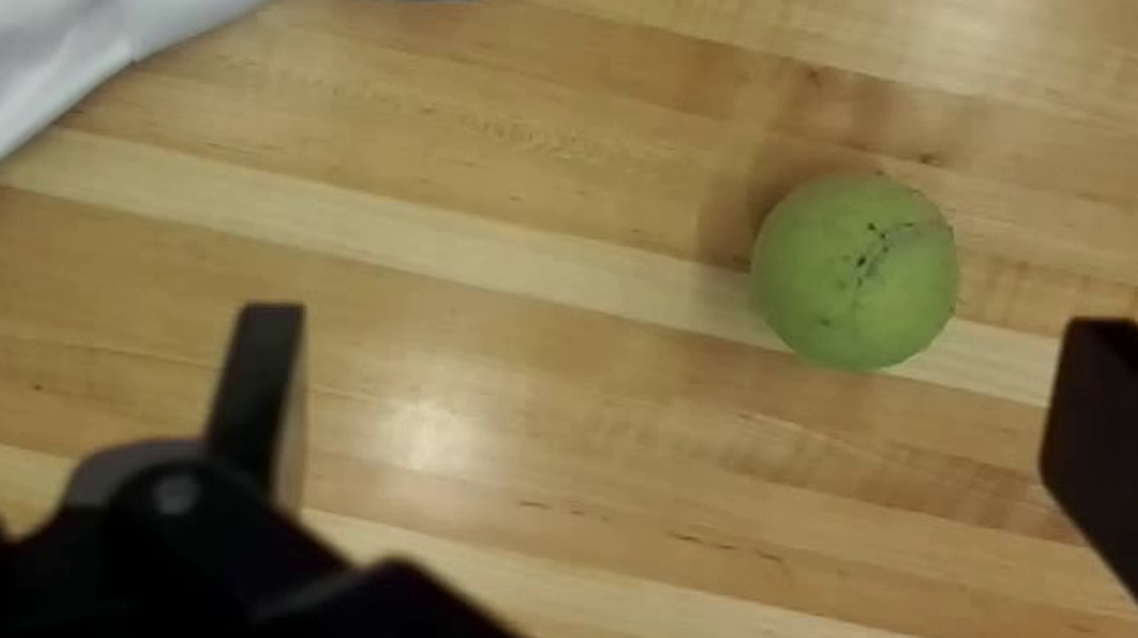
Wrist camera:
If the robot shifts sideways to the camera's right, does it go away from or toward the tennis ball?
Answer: toward
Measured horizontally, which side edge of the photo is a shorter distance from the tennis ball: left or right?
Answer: right
